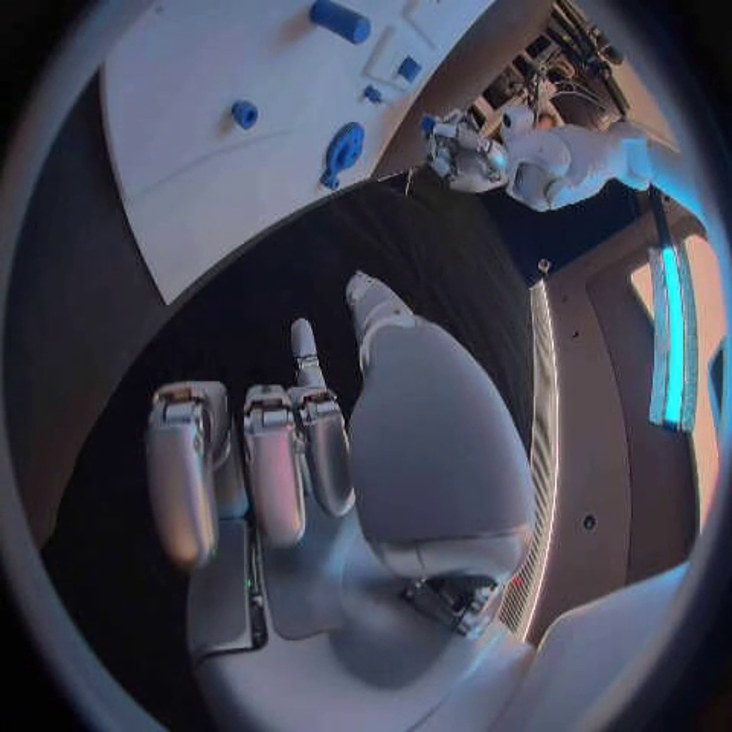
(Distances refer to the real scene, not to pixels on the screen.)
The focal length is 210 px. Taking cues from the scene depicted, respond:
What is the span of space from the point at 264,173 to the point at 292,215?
105 mm

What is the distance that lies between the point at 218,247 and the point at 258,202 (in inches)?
2.21

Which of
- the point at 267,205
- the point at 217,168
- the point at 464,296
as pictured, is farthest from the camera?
the point at 464,296

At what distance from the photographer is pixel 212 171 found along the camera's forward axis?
0.10 m

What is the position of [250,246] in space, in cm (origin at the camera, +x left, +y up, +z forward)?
(13.8, 11.9, 22.1)

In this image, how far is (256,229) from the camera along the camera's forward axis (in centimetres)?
20.8

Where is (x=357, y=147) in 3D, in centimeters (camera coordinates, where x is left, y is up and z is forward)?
(0.5, 22.6, 21.0)

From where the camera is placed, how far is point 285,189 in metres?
0.20

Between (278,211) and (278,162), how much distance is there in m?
0.07

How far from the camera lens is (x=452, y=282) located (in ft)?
3.56

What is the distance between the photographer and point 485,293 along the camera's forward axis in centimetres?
131.8

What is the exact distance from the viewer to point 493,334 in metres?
1.24

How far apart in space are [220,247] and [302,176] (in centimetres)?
11.7

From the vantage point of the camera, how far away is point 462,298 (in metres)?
1.12

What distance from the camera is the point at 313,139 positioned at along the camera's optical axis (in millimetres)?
163

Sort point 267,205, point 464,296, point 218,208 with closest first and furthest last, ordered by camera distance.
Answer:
point 218,208
point 267,205
point 464,296

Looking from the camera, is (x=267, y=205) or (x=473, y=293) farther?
(x=473, y=293)

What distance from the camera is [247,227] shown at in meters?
0.19

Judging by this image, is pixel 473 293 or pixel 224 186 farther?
pixel 473 293

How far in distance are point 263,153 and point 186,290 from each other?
5.23 inches

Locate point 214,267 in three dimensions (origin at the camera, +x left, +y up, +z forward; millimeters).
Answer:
(161, 86, 183)

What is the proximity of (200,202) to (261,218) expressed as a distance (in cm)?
9.6
